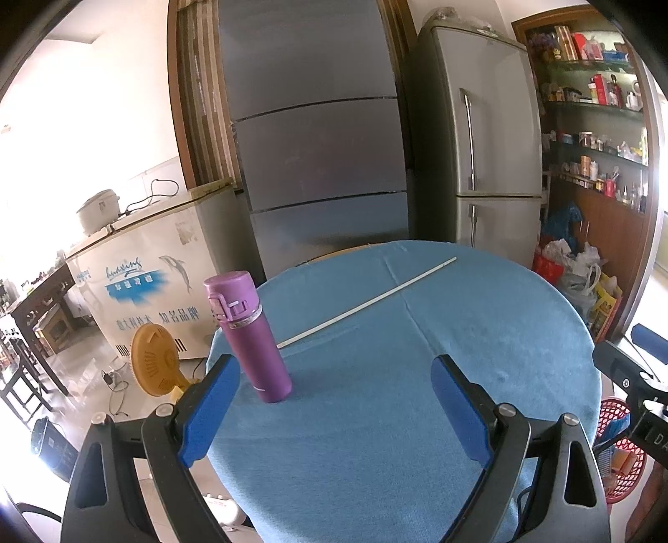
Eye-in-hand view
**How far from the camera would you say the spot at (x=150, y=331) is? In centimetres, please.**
89.1 cm, roughly.

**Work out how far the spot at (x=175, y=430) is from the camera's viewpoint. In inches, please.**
Around 2.5 in.

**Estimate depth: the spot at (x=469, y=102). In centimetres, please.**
Looks like 69.0 cm.

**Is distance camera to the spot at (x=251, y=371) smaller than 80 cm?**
Yes.

